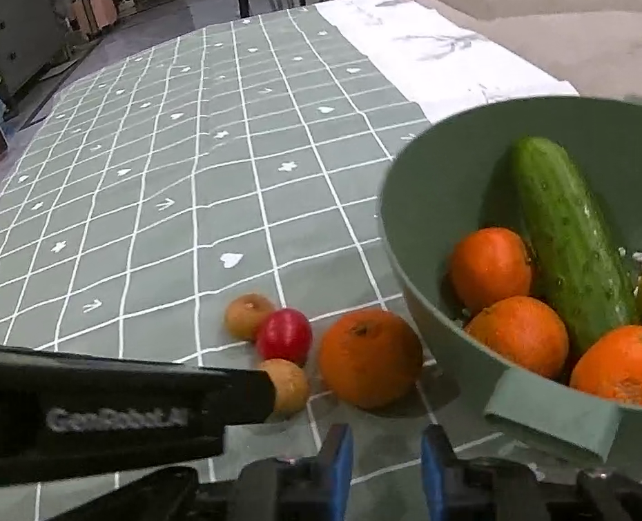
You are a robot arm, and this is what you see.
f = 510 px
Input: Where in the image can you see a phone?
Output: can't see any phone
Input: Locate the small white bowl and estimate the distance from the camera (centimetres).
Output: not in view
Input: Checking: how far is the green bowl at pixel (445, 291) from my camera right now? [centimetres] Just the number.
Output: 23.4
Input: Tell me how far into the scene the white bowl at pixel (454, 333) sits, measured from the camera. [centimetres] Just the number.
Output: white bowl not found
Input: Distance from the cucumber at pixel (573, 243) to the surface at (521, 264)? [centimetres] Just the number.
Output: 2.6
